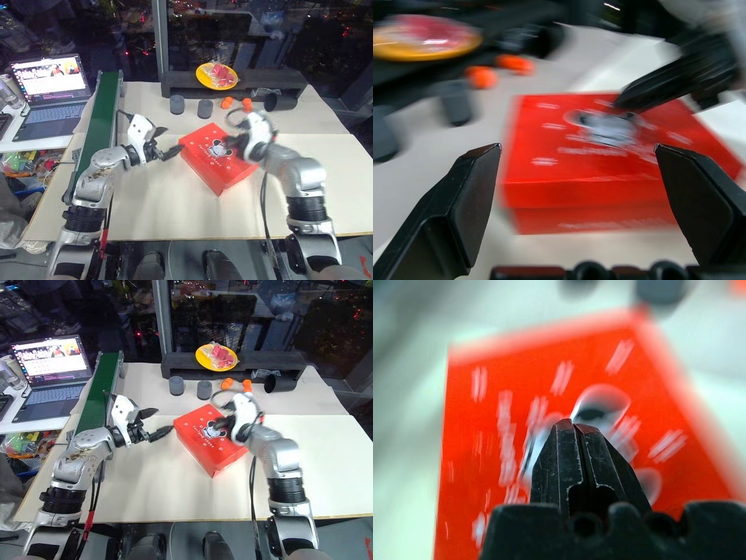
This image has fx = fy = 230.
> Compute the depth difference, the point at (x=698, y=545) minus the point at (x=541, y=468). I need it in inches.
-1.1 inches
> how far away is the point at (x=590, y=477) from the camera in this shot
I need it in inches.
2.6 inches
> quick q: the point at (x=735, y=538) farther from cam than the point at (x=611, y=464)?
no
